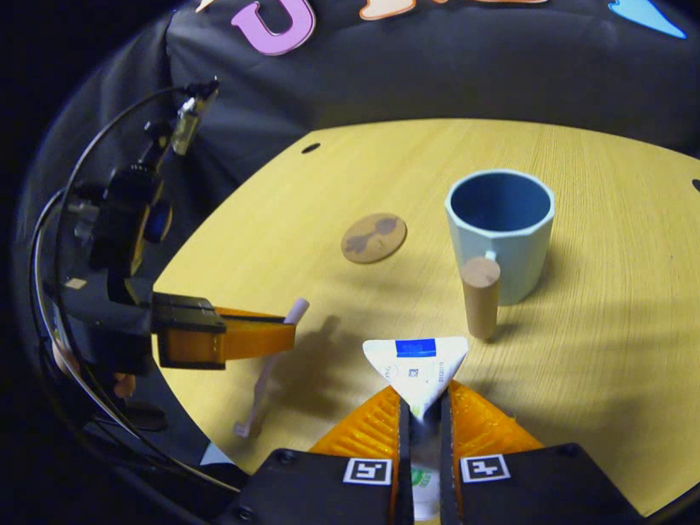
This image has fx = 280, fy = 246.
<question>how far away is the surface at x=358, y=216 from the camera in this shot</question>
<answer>~381 mm.</answer>
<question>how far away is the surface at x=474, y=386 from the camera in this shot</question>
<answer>~175 mm.</answer>
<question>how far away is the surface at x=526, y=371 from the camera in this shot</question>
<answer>~162 mm.</answer>
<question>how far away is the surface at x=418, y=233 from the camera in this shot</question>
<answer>~312 mm.</answer>
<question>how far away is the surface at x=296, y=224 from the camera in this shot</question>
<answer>~436 mm.</answer>
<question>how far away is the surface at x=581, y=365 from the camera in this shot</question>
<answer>~140 mm.</answer>
